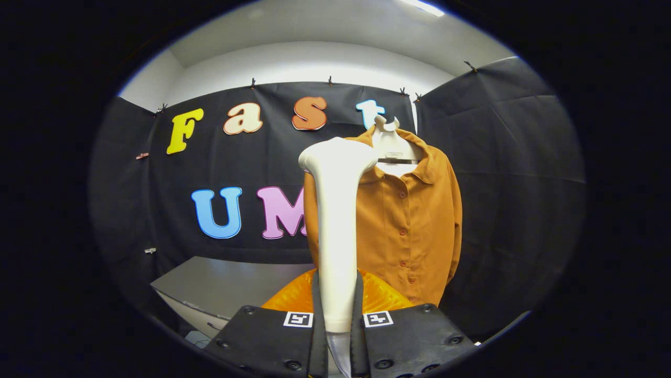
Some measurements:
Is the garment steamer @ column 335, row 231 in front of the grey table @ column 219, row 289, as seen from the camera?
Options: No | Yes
Yes
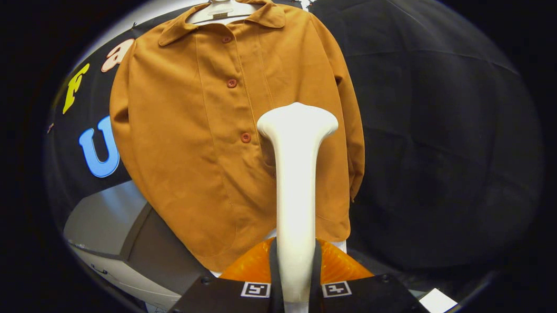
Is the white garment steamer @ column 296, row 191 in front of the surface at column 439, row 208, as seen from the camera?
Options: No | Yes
Yes
